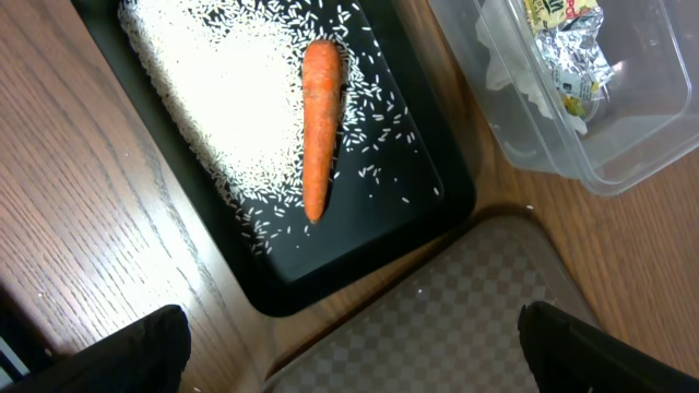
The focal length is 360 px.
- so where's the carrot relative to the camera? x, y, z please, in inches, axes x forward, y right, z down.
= [9.7, -0.8, -3.7]
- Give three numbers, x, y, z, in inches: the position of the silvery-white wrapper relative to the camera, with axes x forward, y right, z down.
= [10.5, 6.5, -4.7]
